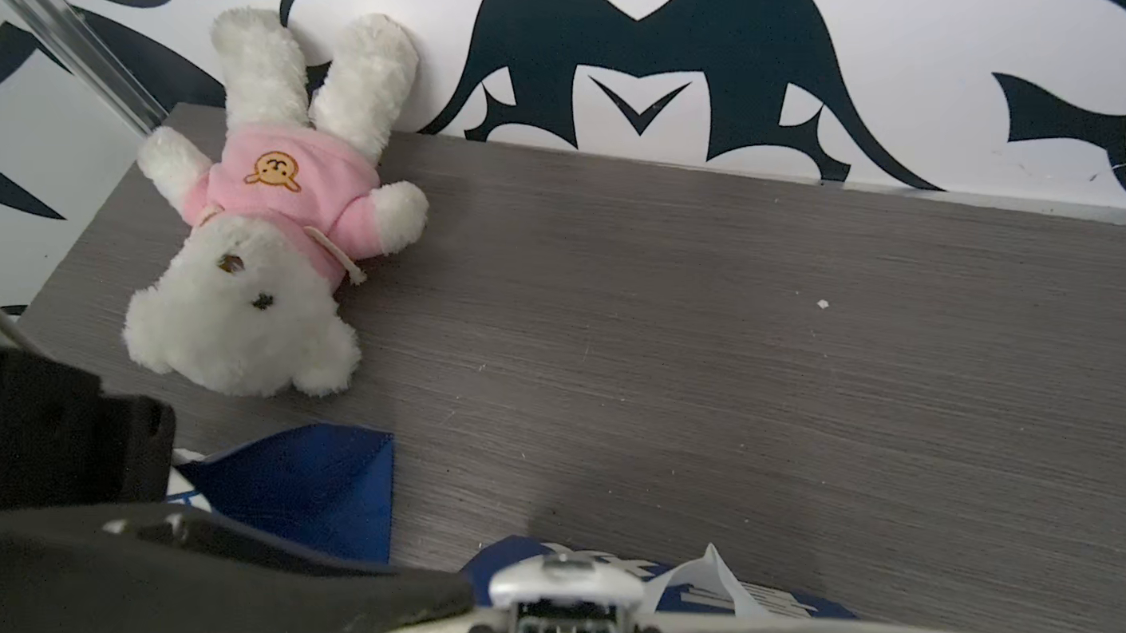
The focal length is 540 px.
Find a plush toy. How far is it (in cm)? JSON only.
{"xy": [291, 209], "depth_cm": 40.5}
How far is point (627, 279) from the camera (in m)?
0.436
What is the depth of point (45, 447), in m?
0.104
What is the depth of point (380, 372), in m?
0.432
